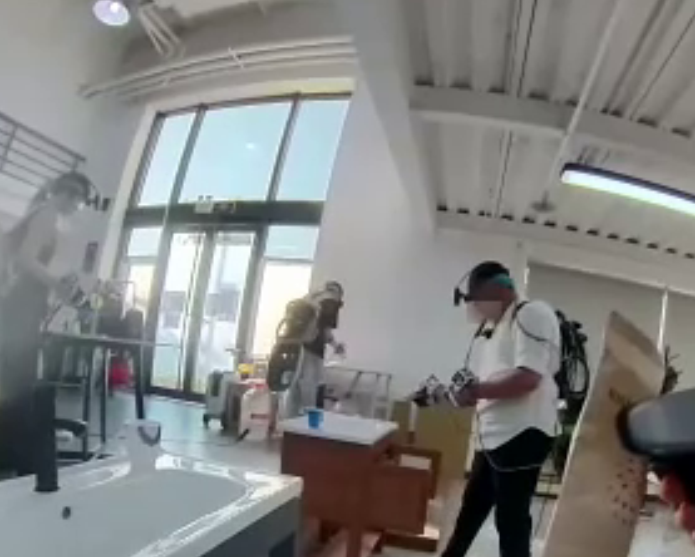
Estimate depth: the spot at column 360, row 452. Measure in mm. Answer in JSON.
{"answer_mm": 1408}
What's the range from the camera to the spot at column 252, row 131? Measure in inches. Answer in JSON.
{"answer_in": 232.0}
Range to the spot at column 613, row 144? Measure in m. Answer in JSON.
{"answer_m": 2.064}
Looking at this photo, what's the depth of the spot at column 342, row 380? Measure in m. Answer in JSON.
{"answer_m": 3.787}
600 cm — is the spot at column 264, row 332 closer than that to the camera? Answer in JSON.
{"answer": true}
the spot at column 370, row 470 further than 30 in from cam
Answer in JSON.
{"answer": true}
